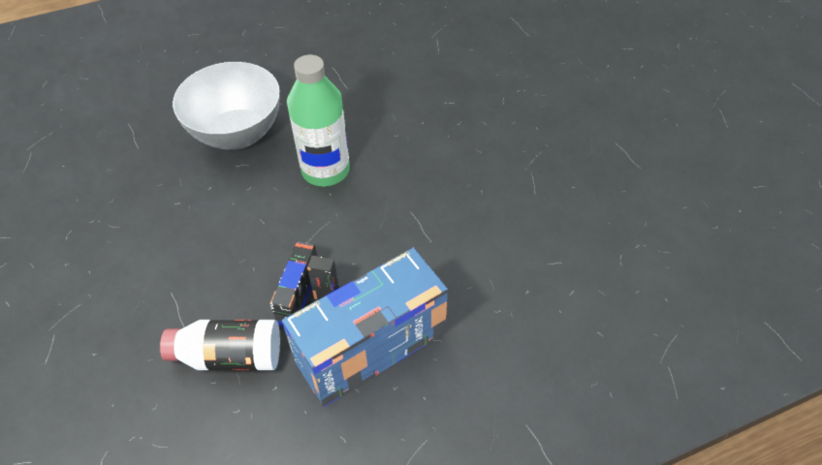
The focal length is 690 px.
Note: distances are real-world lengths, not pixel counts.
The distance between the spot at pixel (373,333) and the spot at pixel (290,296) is 112 millimeters.
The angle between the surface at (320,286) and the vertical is 0 deg.
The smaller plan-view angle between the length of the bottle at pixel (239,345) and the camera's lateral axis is 0 deg.
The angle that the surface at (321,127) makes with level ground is 90 deg.
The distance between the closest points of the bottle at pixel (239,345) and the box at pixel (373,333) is 17 millimeters.
